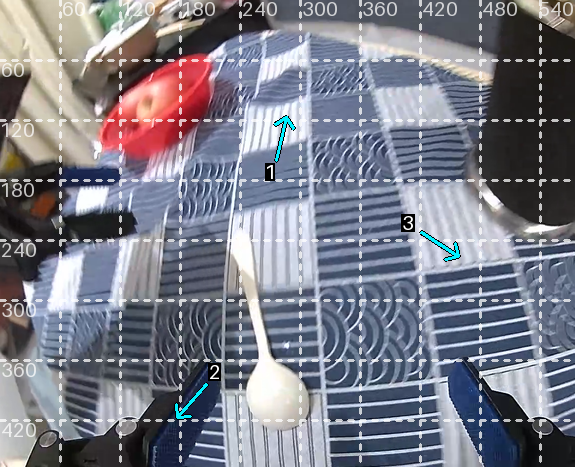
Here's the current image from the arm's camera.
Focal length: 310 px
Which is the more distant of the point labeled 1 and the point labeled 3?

It's the point labeled 1.

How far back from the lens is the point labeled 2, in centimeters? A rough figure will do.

8 centimeters from the camera.

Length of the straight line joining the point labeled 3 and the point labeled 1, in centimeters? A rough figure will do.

Looks like 23 centimeters.

